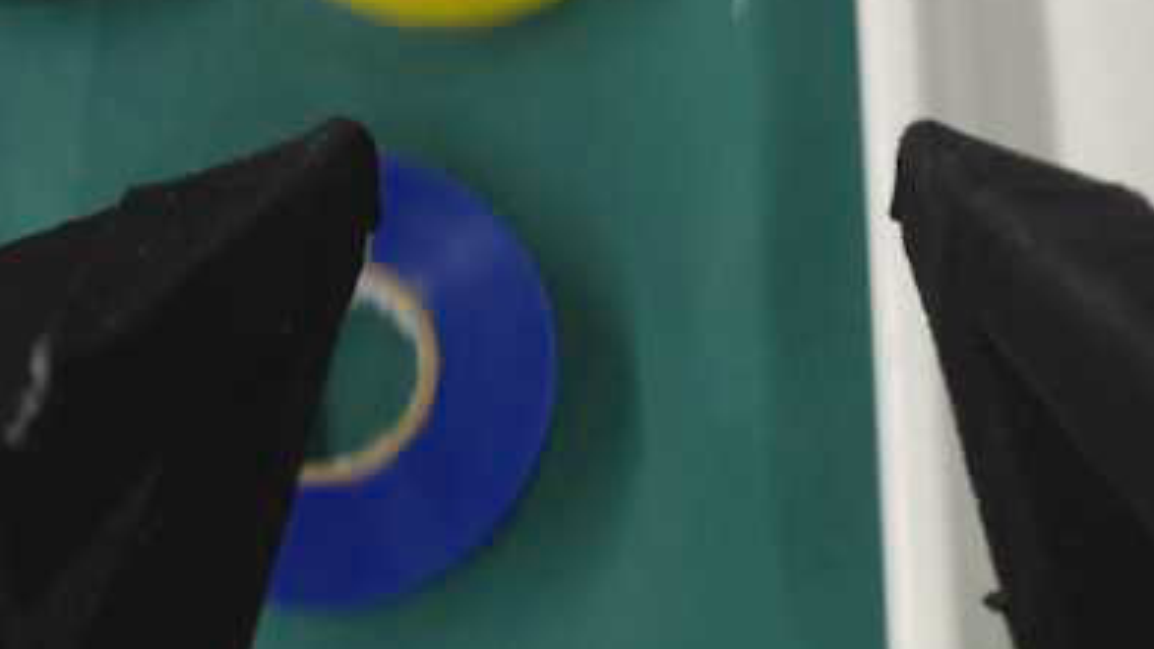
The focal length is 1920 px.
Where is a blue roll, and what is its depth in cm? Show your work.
Location: (382, 517)
Edges: (384, 600), (488, 210)
Apparent span = sqrt((488 - 384)**2 + (600 - 210)**2) = 404 px
Real span ~ 6.4 cm
Distance from the camera = focal length * real span / apparent span = 1920 * 6.4 / 404 = 30.4 cm
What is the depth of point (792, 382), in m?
0.324
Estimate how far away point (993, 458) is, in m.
0.130
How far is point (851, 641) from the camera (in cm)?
30.8
